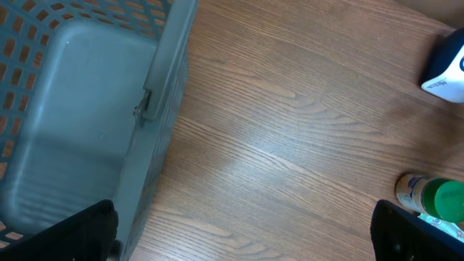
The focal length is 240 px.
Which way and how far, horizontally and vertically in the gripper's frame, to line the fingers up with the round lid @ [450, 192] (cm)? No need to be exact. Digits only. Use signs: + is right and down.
[34, 17]

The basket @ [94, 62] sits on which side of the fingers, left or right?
left

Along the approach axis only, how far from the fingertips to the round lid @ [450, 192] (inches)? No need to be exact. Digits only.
9

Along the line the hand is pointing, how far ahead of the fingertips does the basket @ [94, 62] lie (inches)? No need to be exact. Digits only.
14

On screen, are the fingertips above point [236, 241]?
yes

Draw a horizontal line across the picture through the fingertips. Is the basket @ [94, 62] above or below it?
above

